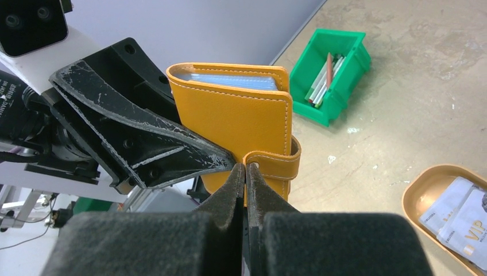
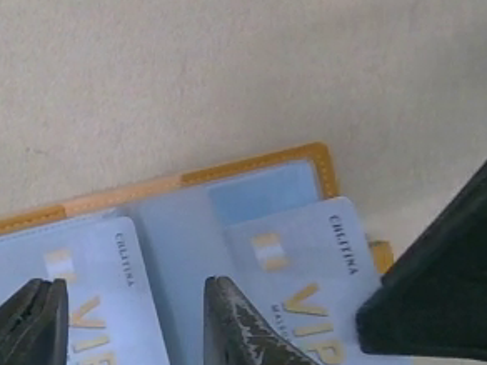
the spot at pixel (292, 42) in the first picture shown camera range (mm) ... 697
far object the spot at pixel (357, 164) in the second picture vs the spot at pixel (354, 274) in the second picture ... spot at pixel (357, 164) in the second picture
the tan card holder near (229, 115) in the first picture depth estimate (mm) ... 139
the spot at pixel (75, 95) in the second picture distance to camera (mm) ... 247
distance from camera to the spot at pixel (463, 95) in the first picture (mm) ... 392
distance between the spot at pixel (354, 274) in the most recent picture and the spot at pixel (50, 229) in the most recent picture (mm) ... 96
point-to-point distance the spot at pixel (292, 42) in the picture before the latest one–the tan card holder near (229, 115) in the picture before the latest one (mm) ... 632
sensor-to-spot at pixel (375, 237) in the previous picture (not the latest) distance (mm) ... 32
